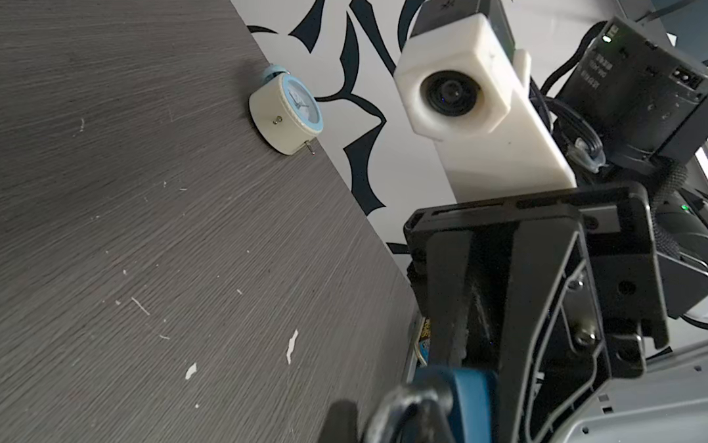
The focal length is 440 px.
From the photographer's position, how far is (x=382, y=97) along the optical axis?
66.4 cm

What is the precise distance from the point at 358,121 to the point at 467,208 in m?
0.520

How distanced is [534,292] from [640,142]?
0.392 ft

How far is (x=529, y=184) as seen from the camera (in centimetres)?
17.6

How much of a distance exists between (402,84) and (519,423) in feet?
0.328

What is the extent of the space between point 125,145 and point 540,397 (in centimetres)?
34.7

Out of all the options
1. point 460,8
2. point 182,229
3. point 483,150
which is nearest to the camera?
point 460,8

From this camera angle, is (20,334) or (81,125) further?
(81,125)

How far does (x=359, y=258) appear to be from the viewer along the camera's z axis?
0.605 m

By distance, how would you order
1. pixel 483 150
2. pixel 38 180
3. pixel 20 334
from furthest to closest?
pixel 38 180, pixel 20 334, pixel 483 150

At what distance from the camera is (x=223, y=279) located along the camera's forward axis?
1.292 feet

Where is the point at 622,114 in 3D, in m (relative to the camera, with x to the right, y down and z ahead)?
(0.132, -0.050, 0.205)

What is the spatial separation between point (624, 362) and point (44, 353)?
293 millimetres

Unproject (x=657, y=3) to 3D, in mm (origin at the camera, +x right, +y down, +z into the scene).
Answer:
(384, -257, 513)

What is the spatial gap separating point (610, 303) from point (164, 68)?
433mm

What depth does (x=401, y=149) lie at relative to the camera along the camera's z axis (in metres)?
0.686

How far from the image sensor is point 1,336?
0.827ft

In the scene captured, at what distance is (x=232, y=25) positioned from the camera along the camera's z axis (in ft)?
1.909

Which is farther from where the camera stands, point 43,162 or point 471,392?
point 43,162

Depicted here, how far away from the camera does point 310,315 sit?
473 mm

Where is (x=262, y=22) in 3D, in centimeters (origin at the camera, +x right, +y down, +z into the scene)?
(-14.0, -29.1, 66.9)

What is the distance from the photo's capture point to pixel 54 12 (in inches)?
14.19

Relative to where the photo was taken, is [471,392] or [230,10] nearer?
[471,392]
